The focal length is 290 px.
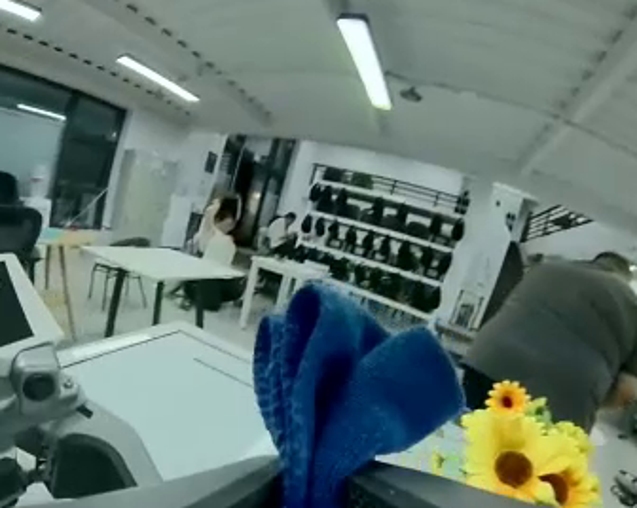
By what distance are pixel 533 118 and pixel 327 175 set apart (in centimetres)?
250.6

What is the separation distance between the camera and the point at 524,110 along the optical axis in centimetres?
228.1

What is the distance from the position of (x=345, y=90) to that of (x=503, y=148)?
197.6cm

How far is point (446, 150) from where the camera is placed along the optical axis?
146.53 inches

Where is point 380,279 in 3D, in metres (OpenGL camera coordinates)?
(0.770, -0.306, -3.523)

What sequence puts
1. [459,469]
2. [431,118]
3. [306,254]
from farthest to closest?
1. [306,254]
2. [431,118]
3. [459,469]

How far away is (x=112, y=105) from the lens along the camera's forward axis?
13.294 ft

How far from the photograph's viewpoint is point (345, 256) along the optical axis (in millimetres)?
3657

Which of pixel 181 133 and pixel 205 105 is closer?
pixel 205 105

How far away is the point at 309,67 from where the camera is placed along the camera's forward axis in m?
2.906

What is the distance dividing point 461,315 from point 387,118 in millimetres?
3364

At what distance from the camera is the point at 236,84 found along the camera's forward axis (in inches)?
142.01

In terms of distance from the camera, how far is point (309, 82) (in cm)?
324.1

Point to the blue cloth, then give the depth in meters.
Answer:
(345, 389), 0.087 meters

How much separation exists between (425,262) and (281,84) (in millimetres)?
2787

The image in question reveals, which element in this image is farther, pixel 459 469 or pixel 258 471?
pixel 459 469

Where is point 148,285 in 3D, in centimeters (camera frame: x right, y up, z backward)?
(-190.4, -28.8, -292.9)

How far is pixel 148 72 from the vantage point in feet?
9.867
